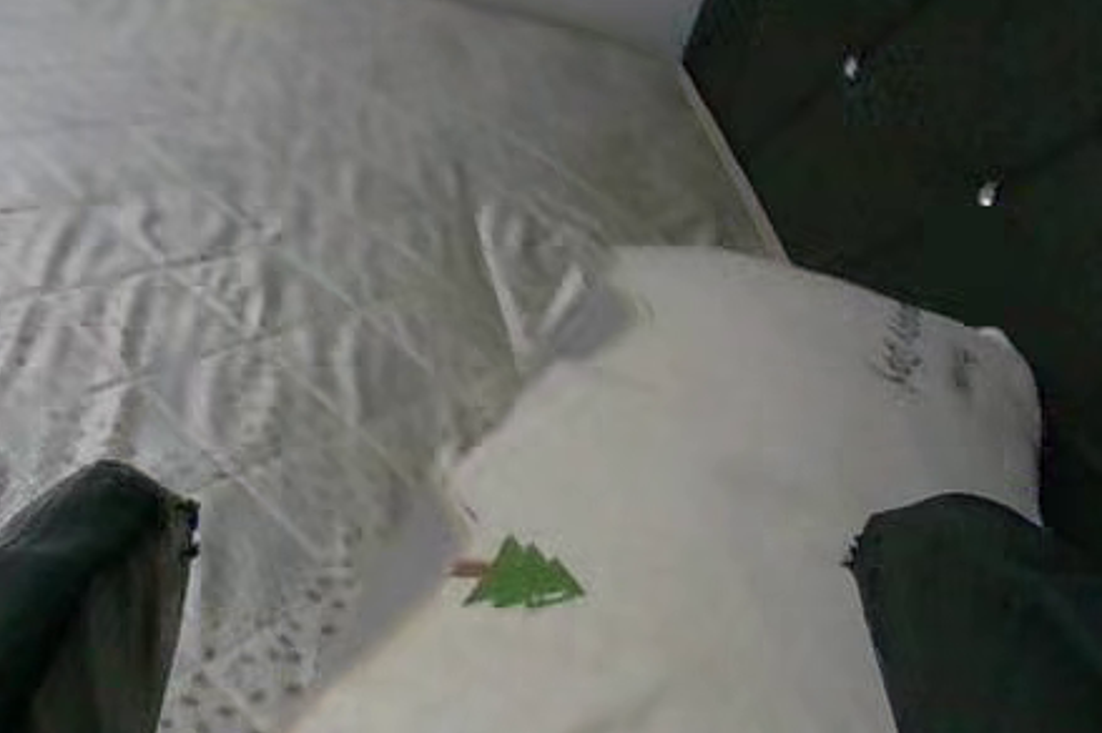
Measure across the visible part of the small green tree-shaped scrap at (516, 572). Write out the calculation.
Physical size ~ 5.2 cm
Edge pixels: (450, 572), (573, 572)
Size in the image = 573 - 450 = 123 px
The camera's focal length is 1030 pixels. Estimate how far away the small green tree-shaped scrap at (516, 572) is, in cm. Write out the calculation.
Depth = focal length * physical size / size in the image = 1030 * 5.2 / 123 = 43.5 cm
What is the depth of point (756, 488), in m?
0.454
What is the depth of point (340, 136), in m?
0.939
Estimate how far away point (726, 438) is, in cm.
47.9
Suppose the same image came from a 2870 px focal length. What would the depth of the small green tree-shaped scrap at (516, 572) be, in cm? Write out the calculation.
Depth = focal length * physical size / size in the image = 2870 * 5.2 / 123 = 121.3 cm
